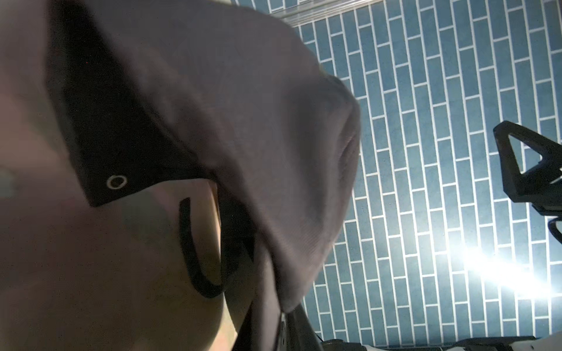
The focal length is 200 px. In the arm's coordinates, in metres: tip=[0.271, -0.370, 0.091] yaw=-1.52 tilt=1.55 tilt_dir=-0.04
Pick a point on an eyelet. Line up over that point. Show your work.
Eyelet: pixel (117, 182)
Spot straight below the gripper: (142, 318)
Gap right in the image ≈ -0.064 m
Gap up in the image ≈ 0.021 m
Image right, in the arm's axes = (cos(yaw), sin(yaw)) = (cos(-1.52), sin(-1.52)) = (0.051, -0.999)
Image up, in the arm's axes = (-sin(yaw), cos(yaw)) = (0.999, 0.051)
Move = gap right · image right + gap up · image up = -0.064 · (0.051, -0.999) + 0.021 · (0.999, 0.051) = (0.018, 0.065) m
Goal = tip + move = (0.271, -0.370) + (0.018, 0.065) = (0.289, -0.305) m
Length of the move = √(0.018² + 0.065²) = 0.067 m
Already lined up (within 0.02 m)? 0.067 ≥ 0.02, so no
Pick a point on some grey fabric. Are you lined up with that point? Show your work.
Grey fabric: pixel (243, 122)
Spot straight below the gripper: (142, 318)
Gap right in the image ≈ -0.076 m (measured in the arm's xy plane; from this camera angle, the point appears right of the landing spot)
Gap up in the image ≈ 0.014 m
Image right, in the arm's axes = (cos(yaw), sin(yaw)) = (cos(-1.52), sin(-1.52)) = (0.051, -0.999)
Image up, in the arm's axes = (-sin(yaw), cos(yaw)) = (0.999, 0.051)
Move = gap right · image right + gap up · image up = -0.076 · (0.051, -0.999) + 0.014 · (0.999, 0.051) = (0.010, 0.077) m
Goal = tip + move = (0.271, -0.370) + (0.010, 0.077) = (0.281, -0.293) m
Length of the move = √(0.010² + 0.077²) = 0.078 m
Lined up (within 0.02 m)? 0.078 ≥ 0.02, so no
